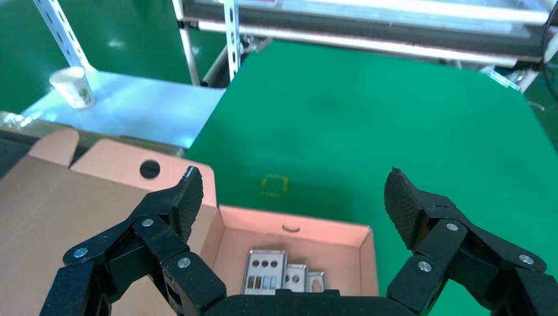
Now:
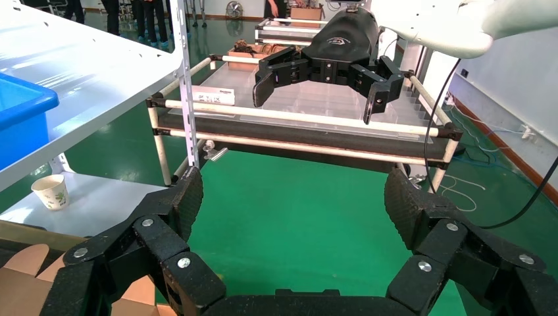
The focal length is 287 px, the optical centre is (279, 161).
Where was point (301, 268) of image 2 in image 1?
[383, 173]
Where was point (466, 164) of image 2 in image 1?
hidden
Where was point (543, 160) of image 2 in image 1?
out of view
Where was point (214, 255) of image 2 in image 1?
[276, 155]
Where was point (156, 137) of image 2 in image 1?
[182, 31]
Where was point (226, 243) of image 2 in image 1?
[287, 142]
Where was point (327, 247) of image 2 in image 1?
[413, 150]
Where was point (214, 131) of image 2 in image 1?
[252, 21]
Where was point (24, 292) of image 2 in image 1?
[58, 184]
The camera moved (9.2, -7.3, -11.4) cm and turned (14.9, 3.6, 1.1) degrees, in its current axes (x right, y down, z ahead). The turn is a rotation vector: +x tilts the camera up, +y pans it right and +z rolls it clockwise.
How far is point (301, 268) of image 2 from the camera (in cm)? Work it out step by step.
Same point in image 1: (383, 173)
Lens distortion: small
With the camera's turn undone = (383, 173) rotated by (-14.9, -3.6, -1.1) degrees = (368, 247)
Shift in x = 368 - 301 = 67 px
Pixels from centre = 368 - 279 = 89 px
Depth = (focal length * move right - pixels from centre * move ahead) / shift = (287 * 9.2 - 89 * (-11.4)) / 67 = (2640.4 - (-1014.6)) / 67 = 3655 / 67 = 54.6 cm
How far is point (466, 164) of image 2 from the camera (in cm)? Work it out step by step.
Same point in image 1: hidden, so can't triangulate
Depth by eye: about 223.2 cm
